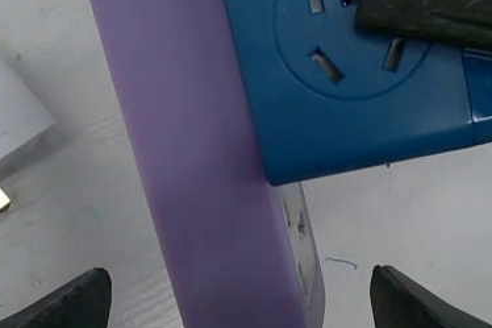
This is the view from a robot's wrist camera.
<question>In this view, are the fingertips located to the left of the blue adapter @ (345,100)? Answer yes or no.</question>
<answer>yes</answer>
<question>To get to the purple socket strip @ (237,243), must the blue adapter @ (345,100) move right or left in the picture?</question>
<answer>left</answer>
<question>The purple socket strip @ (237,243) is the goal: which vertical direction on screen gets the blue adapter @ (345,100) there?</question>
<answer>down</answer>
